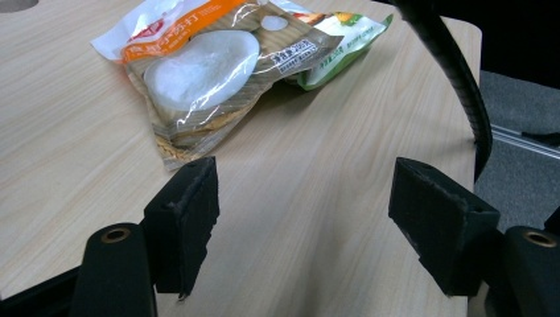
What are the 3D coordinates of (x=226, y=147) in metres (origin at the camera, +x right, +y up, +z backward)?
(-0.039, 0.008, -0.207)

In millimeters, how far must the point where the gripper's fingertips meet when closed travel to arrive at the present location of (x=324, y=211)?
70

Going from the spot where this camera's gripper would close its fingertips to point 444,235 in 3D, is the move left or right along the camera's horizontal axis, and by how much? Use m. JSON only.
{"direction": "right", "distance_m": 0.034}

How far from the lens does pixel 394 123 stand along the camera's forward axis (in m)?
0.231

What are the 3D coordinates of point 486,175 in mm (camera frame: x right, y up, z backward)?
(732, -58, -1009)

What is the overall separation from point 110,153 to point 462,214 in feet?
0.684

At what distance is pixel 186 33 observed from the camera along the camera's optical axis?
0.828 feet

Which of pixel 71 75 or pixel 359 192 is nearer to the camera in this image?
pixel 359 192

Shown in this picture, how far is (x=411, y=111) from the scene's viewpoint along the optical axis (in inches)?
9.50

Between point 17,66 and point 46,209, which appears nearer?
point 46,209

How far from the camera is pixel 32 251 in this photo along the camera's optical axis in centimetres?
15.4

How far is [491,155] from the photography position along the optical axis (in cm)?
107.0

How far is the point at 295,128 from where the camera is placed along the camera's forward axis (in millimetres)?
221

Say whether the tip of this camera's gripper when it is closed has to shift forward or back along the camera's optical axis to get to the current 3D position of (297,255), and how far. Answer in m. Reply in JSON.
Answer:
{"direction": "forward", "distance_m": 0.045}

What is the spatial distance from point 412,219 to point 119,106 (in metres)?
0.230

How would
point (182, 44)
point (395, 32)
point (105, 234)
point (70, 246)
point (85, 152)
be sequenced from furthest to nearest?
point (395, 32) → point (182, 44) → point (85, 152) → point (70, 246) → point (105, 234)

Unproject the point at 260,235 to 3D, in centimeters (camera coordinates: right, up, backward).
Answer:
(-1.1, -4.4, -16.5)

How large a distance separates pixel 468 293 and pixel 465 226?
0.063ft

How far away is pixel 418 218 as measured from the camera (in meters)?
0.087

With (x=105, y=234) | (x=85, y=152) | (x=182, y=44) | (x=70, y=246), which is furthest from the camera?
(x=182, y=44)

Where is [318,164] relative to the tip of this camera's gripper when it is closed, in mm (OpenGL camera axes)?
(17, 3, -87)

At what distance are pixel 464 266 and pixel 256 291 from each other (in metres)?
0.103

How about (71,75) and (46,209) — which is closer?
(46,209)

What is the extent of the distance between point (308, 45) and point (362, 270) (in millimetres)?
155

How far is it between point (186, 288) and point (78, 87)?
24.6cm

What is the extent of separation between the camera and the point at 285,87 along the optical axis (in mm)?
254

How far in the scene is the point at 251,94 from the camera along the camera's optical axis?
0.202 m
